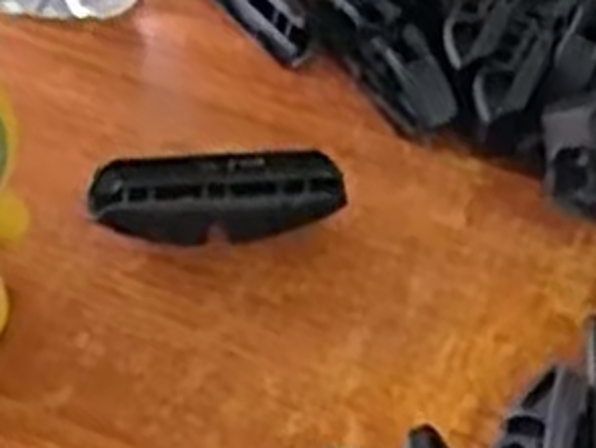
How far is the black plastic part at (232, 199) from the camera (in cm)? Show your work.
Edges: (87, 207), (346, 191)
Actual size ≈ 7.6 cm
Size in pixels = √((346 - 87)² + (207 - 191)²) = 259 px
Focal length ≈ 1470 px
Depth = focal length × actual size / size in pixels = 1470 × 7.6 / 259 = 43.1 cm
